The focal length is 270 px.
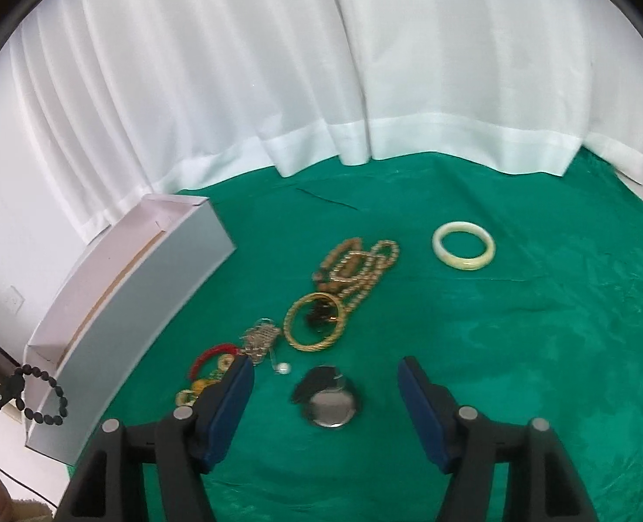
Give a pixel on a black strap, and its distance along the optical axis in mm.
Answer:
[329, 400], 188 mm

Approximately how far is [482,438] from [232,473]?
0.714 feet

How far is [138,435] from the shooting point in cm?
5.7

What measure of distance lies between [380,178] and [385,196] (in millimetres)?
60

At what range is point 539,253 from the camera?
0.808ft

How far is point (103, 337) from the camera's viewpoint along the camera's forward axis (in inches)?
9.42

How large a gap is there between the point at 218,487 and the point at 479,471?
0.755 ft

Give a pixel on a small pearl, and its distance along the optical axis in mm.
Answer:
(284,368), 238 mm

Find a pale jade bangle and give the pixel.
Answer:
[464, 246]

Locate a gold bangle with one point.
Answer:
[314,319]

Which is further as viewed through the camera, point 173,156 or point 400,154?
point 173,156

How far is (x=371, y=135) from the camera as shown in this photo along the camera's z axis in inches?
18.44

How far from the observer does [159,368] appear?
0.274 meters

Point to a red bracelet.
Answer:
(210,353)

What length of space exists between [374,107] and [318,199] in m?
0.207

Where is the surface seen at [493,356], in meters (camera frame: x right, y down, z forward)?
(0.152, 0.081, 0.191)

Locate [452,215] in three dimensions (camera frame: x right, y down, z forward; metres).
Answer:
(0.177, -0.065, 0.331)

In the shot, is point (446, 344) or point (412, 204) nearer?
point (446, 344)

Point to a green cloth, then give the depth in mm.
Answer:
(525, 356), 178 mm

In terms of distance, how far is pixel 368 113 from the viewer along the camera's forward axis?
441mm

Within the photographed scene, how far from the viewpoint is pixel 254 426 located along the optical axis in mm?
203

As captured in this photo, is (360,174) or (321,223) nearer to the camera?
(321,223)

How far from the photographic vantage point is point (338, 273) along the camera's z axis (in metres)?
0.305
